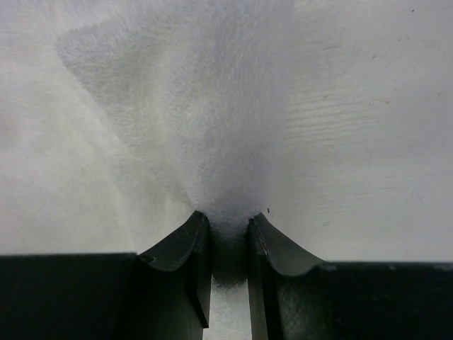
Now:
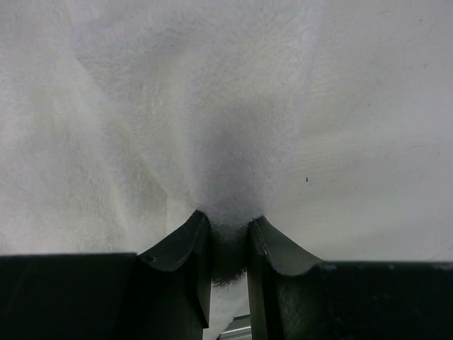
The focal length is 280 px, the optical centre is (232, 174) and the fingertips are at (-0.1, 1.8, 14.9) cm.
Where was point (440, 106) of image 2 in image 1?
[411, 146]
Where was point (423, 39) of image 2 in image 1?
[380, 75]
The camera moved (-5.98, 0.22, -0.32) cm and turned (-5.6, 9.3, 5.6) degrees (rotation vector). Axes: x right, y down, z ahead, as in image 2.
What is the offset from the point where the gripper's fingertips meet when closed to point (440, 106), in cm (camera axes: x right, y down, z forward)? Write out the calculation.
Same point in image 1: (411, 146)
Lens distortion: small
Without the rotation = (411, 146) rotated by (5.6, -9.3, -5.6) degrees = (350, 107)
Disparity in x = 350 - 440 = -90 px
Pixels from centre = 350 - 232 = 118 px
Depth = (focal length · move right - pixels from centre · move ahead) / disparity = (280 · (-5.98) - 118 · (-0.32)) / (-90) = (-1674.4 - (-37.76)) / (-90) = -1636.64 / (-90) = 18.2 cm
Right of the camera ≈ 13.8 cm
Down from the camera ≈ -4.5 cm
From the fingertips = (right, down, depth) - fingertips = (13.8, -4.5, 18.2) - (-0.1, 1.8, 14.9) = (13.9, -6.3, 3.3) cm
If I closed now, would that point be between the fingertips? no
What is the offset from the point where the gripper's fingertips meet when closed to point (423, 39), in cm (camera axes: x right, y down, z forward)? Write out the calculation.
Same point in image 1: (380, 75)
Lens distortion: small
Without the rotation = (380, 75) rotated by (5.6, -9.3, -5.6) degrees = (320, 39)
Disparity in x = 320 - 423 = -103 px
Pixels from centre = 320 - 232 = 88 px
Depth = (focal length · move right - pixels from centre · move ahead) / disparity = (280 · (-5.98) - 88 · (-0.32)) / (-103) = (-1674.4 - (-28.16)) / (-103) = -1646.24 / (-103) = 16.0 cm
Right of the camera ≈ 11.2 cm
Down from the camera ≈ -7.8 cm
From the fingertips = (right, down, depth) - fingertips = (11.2, -7.8, 16.0) - (-0.1, 1.8, 14.9) = (11.3, -9.6, 1.1) cm
If I closed now, would that point be between the fingertips? no
